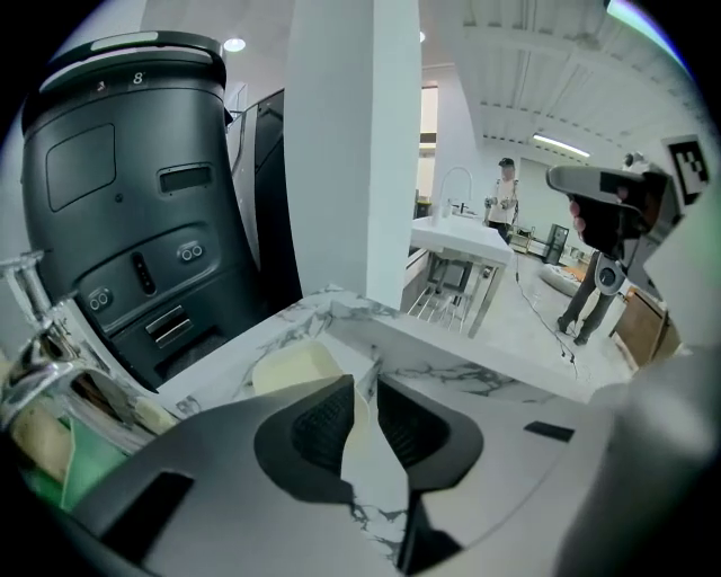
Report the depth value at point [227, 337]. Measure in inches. 15.8 in
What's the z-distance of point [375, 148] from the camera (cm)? 21.2 cm
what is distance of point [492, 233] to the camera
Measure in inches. 32.8 in
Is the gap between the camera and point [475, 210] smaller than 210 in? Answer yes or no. yes
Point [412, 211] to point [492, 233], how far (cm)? 77.8 cm
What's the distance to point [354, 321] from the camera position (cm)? 18.7 cm
